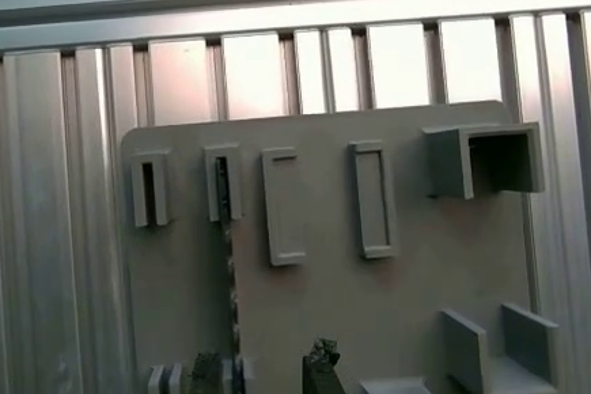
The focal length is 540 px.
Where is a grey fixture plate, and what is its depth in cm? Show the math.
Location: (370, 285)
Opposite edges: (134, 302), (527, 272)
Size in pixels = √((527 − 134)² + (302 − 272)²) = 394 px
Real size ≈ 20.8 cm
Distance = focal length × real size ÷ size in pixels = 540 × 20.8 ÷ 394 = 28.5 cm
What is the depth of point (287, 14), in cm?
29.3
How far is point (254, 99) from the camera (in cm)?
29.0
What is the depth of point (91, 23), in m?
0.291
